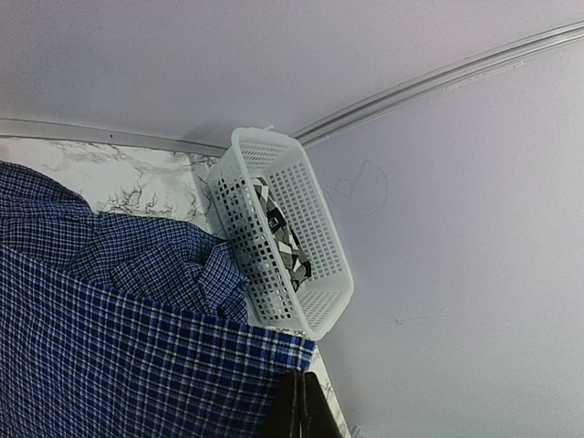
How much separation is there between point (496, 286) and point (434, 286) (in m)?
0.135

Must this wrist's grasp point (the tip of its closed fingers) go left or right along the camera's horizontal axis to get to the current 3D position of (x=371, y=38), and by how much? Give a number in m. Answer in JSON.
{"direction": "right", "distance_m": 0.103}

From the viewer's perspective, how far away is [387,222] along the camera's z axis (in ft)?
2.053

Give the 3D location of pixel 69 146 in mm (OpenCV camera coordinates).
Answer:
(-276, -95, 294)

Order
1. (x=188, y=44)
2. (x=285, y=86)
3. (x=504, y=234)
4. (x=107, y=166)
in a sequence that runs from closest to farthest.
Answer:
1. (x=188, y=44)
2. (x=107, y=166)
3. (x=285, y=86)
4. (x=504, y=234)

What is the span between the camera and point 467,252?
557 mm

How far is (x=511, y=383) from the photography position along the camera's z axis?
0.514 metres

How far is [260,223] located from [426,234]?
1.164ft

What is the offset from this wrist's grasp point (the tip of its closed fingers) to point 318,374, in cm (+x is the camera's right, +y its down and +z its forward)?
(4.2, 26.6, 51.3)

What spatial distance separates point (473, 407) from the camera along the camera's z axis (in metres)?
0.554

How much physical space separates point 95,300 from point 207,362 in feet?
0.187

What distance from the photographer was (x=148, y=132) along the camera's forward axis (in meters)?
0.421

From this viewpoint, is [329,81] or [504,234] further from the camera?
[504,234]

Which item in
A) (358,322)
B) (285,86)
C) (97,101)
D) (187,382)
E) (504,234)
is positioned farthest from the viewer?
(358,322)

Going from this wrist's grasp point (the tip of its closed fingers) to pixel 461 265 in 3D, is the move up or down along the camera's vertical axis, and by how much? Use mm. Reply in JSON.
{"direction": "down", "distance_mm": 30}

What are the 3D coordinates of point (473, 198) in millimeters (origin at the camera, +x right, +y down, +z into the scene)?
(349, -53, 545)

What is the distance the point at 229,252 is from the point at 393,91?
448 mm

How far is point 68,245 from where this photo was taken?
244 mm

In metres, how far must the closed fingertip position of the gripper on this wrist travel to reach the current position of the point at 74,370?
0.103

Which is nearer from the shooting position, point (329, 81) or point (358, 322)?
point (329, 81)

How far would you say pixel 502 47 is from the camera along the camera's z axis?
456mm

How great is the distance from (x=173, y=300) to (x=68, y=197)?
164mm

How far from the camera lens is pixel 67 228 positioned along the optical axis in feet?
0.805

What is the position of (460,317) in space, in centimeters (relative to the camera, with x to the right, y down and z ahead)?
(34.2, 19.4, 56.8)

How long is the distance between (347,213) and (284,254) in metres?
0.177

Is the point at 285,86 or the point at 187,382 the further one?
the point at 285,86

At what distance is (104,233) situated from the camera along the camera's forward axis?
306mm
